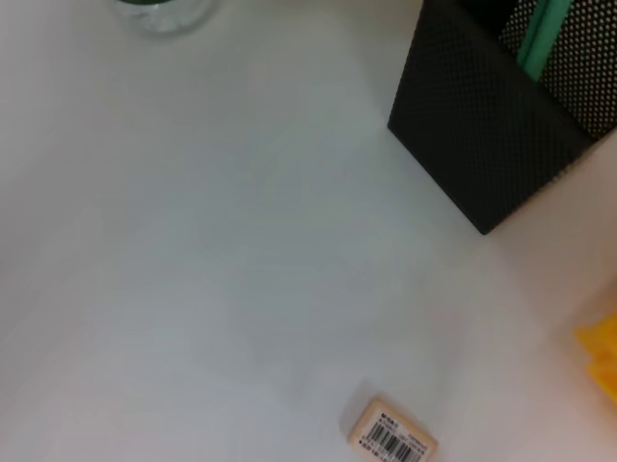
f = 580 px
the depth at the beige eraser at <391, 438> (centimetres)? Approximately 23.9 centimetres.
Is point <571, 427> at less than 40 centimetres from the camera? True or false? true
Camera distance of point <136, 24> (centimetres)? Point <136, 24> sits about 29.3 centimetres away.
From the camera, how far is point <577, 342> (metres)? Around 0.260 metres.
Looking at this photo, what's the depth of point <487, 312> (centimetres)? Close to 26.3 centimetres.
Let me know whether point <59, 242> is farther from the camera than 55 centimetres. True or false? false
